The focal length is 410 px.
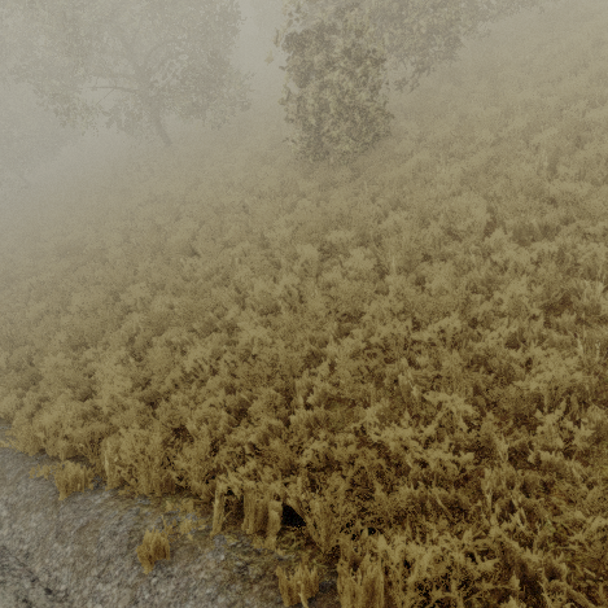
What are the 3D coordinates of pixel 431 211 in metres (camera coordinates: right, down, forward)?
(2.37, -1.74, 8.21)

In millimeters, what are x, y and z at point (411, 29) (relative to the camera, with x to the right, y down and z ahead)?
(2918, -7632, 12039)

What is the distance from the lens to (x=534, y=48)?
1401cm

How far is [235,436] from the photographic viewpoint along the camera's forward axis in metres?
5.31

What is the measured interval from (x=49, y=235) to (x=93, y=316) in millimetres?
10766

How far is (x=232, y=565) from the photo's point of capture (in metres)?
3.92

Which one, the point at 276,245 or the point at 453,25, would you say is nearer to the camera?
the point at 276,245

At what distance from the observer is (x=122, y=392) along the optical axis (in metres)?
6.73

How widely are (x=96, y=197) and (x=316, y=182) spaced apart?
13633 millimetres

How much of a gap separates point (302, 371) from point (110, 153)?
32.7m

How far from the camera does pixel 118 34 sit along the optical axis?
60.5 ft

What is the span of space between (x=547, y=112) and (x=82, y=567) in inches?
446

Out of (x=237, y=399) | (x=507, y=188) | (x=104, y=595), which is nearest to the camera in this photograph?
(x=104, y=595)

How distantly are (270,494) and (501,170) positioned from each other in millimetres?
7201

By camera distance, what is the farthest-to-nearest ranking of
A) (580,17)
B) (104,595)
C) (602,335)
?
1. (580,17)
2. (602,335)
3. (104,595)

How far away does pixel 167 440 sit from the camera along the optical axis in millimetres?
5855

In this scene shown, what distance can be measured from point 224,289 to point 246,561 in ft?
17.9

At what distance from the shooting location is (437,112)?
12.0 m

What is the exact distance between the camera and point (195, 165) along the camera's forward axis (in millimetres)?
18070

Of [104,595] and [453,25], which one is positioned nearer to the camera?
[104,595]

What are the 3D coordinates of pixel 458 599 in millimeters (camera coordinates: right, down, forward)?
(1128, 2199, 3153)

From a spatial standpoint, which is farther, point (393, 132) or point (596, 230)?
point (393, 132)

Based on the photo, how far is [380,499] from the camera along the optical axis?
13.3 feet
